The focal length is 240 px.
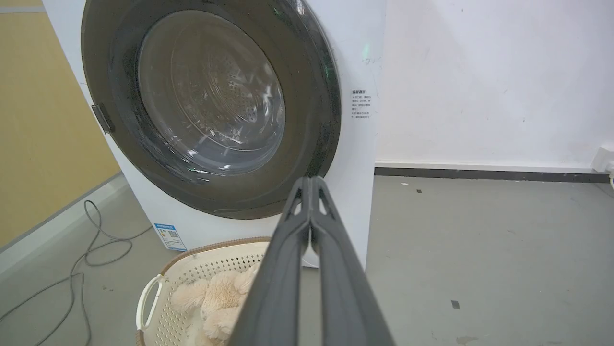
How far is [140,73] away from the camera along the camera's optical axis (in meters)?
0.437

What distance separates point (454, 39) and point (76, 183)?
1.494 metres

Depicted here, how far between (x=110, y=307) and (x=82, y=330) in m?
0.074

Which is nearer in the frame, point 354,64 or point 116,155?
point 354,64

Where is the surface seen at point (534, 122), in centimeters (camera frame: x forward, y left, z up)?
(78.9, -80.0, 17.1)

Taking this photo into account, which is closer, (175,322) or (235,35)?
(235,35)

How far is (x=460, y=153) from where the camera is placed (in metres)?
0.898

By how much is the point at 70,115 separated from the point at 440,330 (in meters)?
1.418

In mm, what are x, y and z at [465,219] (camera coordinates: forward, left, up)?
(778, -537, -160)

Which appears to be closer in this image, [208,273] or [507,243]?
[208,273]

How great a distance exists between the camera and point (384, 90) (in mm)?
824

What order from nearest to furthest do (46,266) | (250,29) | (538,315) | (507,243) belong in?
1. (250,29)
2. (538,315)
3. (507,243)
4. (46,266)

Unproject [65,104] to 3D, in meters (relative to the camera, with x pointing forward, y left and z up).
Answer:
(0.880, 0.936, 0.265)

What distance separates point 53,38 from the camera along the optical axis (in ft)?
2.635

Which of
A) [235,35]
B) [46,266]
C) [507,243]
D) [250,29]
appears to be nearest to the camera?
[250,29]

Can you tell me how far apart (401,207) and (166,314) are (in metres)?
0.765

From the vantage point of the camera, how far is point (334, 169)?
1.507 ft

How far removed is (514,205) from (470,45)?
0.567 metres

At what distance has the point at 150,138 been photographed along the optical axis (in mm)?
496

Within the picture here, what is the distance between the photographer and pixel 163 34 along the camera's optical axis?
0.394 metres

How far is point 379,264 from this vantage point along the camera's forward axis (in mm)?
668

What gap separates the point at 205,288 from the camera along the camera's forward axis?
514mm

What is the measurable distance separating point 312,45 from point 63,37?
1.620 feet
